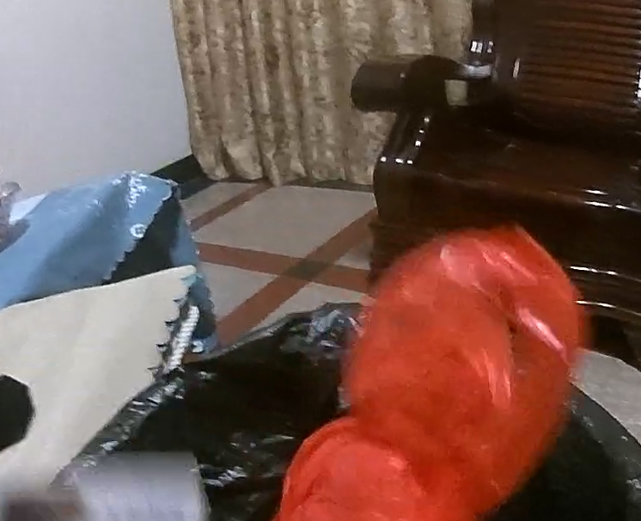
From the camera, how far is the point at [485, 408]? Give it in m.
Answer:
0.073 meters
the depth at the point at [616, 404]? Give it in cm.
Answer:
91.7 centimeters
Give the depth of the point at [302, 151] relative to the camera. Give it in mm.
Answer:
2381 millimeters
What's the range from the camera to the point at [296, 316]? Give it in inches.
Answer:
13.2 inches
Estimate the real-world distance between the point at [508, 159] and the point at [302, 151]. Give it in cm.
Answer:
124.6 centimeters
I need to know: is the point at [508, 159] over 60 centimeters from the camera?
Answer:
Yes
